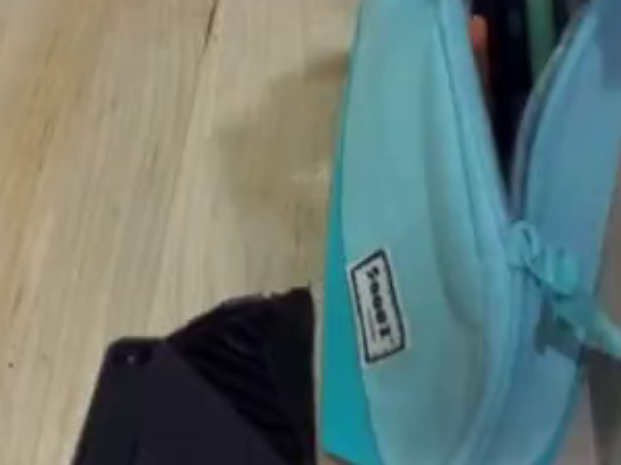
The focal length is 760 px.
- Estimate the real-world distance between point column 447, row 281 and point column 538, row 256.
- Approximately 3.0 centimetres.
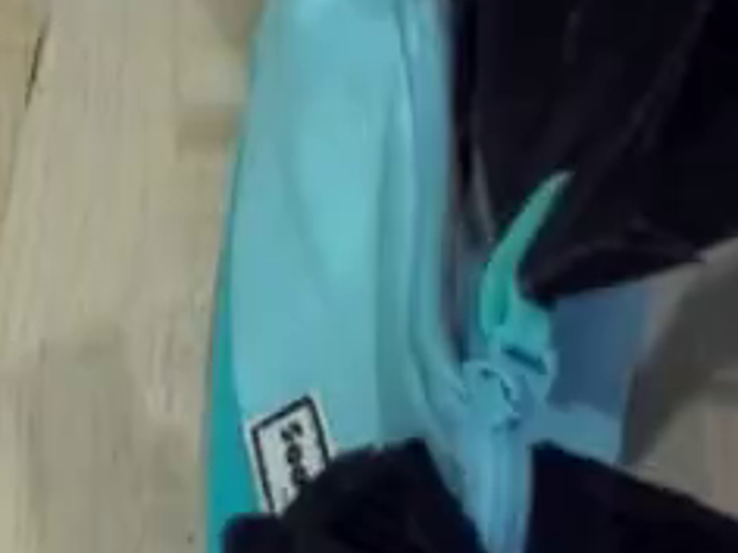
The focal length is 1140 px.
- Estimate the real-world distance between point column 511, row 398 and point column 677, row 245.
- Approximately 3.5 centimetres.
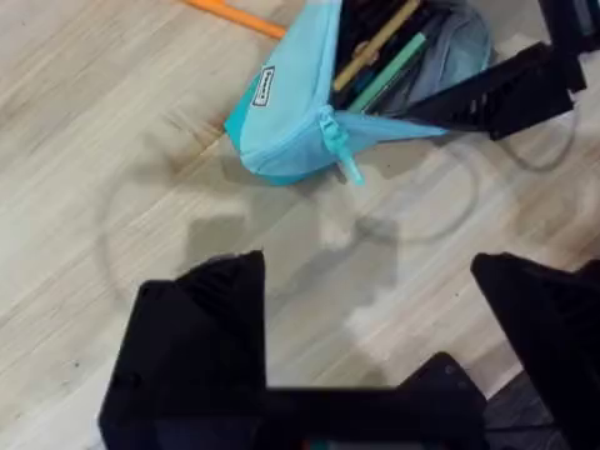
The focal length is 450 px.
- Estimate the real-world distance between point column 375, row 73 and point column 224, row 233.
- Approximately 19.0 centimetres.
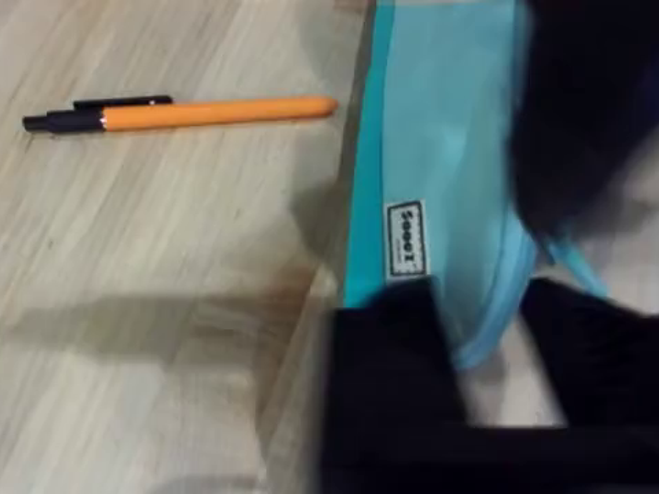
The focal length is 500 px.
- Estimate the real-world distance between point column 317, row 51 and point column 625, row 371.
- Approximately 21.9 centimetres.
